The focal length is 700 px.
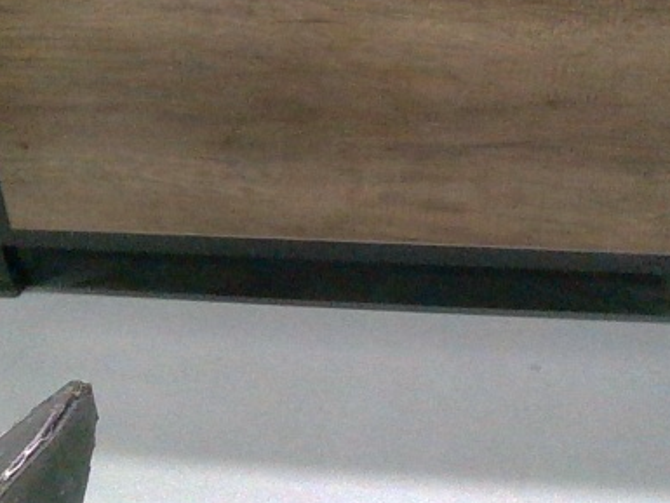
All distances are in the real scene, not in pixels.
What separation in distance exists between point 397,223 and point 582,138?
0.246 meters

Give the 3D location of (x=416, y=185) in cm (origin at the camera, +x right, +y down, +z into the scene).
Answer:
(10.2, -8.3, 86.8)

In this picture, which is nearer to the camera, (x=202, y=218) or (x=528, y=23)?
(x=528, y=23)

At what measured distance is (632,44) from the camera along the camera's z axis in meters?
0.757

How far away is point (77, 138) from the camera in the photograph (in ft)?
2.872

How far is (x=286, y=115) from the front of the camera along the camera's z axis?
834 mm

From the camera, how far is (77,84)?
0.835 metres

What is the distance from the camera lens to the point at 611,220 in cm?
87.2

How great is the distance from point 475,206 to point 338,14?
0.291 m

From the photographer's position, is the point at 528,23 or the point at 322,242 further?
the point at 322,242

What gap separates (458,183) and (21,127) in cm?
55.6

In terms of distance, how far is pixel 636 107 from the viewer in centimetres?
79.3

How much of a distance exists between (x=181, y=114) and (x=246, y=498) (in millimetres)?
453

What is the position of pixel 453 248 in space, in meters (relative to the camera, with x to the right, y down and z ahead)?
(0.155, -0.004, 0.914)

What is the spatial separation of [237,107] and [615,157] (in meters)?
0.455

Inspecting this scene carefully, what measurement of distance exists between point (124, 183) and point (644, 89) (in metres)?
0.644

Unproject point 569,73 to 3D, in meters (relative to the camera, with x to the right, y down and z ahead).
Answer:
(0.264, -0.200, 0.780)

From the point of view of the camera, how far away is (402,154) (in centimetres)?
84.8

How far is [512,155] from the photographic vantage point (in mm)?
837

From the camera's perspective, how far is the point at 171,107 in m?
0.840
